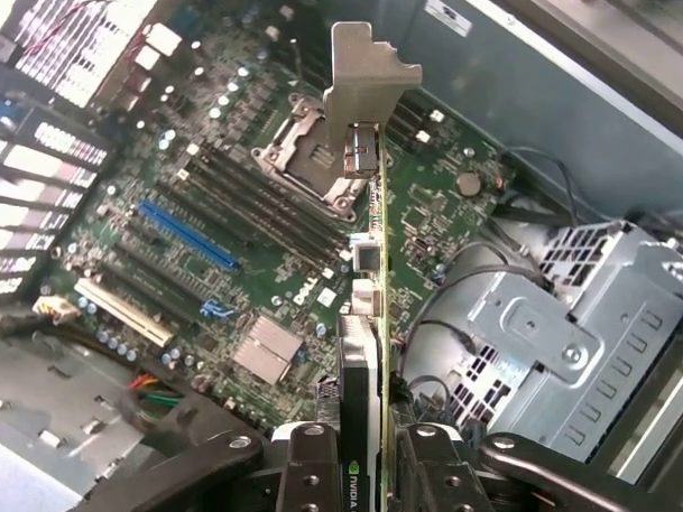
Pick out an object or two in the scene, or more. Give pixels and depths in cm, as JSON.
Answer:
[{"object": "open CPU socket", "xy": [308, 158], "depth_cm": 36.8}, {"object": "grey drive cage", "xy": [565, 340], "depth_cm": 29.5}, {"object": "gpu", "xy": [366, 361], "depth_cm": 13.2}]

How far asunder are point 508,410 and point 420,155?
210mm

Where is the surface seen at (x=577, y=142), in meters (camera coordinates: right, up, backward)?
(0.159, 0.076, -0.297)

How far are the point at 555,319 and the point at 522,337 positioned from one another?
0.085 feet

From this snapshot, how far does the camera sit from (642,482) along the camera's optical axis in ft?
0.75

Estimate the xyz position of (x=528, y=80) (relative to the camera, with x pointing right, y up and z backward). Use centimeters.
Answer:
(11.4, 10.7, -26.9)

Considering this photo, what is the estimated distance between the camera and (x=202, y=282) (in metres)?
0.37

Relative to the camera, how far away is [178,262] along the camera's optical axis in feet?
1.21

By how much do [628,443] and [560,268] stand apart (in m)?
0.13

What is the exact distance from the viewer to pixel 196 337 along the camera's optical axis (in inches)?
14.47

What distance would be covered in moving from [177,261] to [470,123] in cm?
26.9

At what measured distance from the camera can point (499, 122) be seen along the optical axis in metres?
0.34

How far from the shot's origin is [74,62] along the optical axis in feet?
1.25

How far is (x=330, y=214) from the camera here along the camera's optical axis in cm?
36.8

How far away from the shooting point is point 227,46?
1.211 ft

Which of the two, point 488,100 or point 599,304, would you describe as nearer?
point 599,304

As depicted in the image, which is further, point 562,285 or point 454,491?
point 562,285

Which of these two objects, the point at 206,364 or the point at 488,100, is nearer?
the point at 488,100
